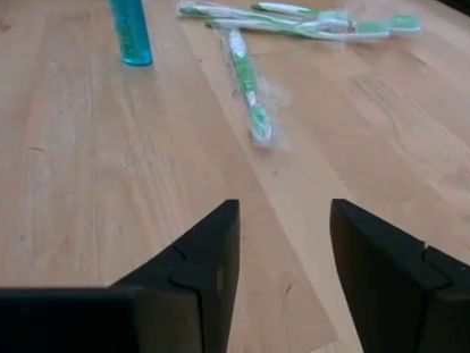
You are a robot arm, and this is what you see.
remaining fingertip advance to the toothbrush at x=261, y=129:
143 millimetres
